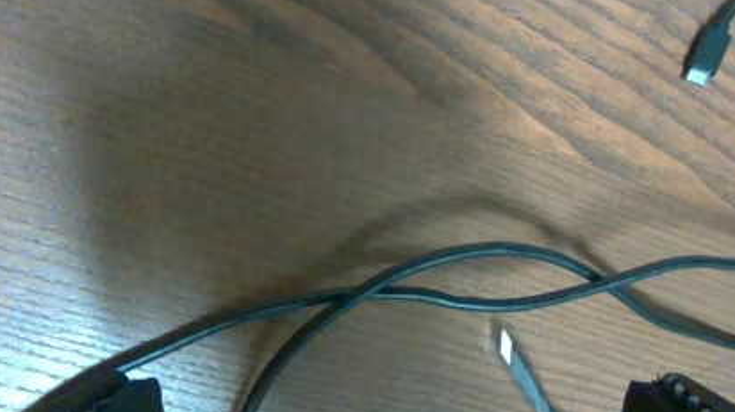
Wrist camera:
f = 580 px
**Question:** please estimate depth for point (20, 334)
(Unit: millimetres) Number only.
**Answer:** 171

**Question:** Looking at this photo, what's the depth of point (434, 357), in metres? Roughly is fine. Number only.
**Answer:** 0.21

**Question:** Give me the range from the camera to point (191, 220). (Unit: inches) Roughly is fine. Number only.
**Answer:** 7

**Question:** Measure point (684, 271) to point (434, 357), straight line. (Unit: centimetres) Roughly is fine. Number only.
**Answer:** 12

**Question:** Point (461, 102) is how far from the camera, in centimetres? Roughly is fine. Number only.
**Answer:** 21

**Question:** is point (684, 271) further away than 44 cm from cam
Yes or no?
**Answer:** no

